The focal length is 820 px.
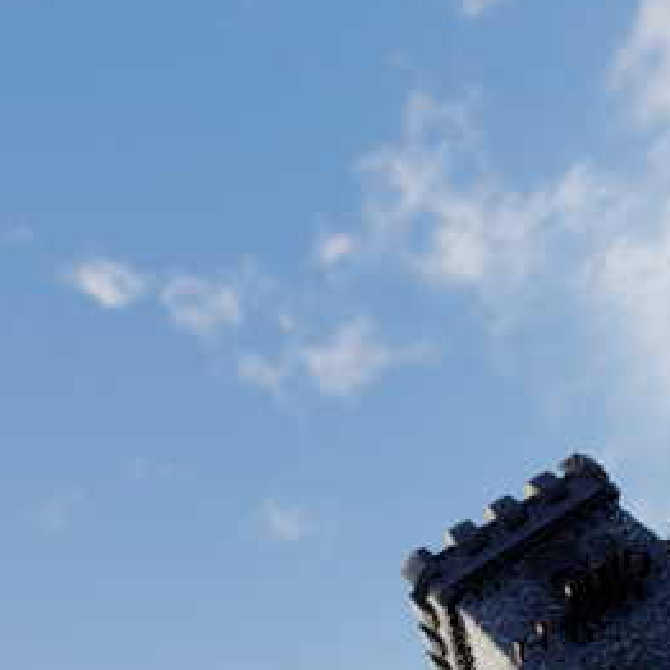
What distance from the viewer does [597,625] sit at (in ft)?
108

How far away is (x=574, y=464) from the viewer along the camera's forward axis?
40.8 m

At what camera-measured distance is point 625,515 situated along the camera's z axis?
3786 cm

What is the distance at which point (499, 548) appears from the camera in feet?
123

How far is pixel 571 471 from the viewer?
133 feet

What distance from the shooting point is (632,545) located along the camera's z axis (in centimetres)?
3617

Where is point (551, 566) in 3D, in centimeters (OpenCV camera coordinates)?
(1050, 1115, 3667)

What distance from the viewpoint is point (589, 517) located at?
1503 inches

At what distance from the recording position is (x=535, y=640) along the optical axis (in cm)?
3330

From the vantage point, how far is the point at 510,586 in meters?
36.1
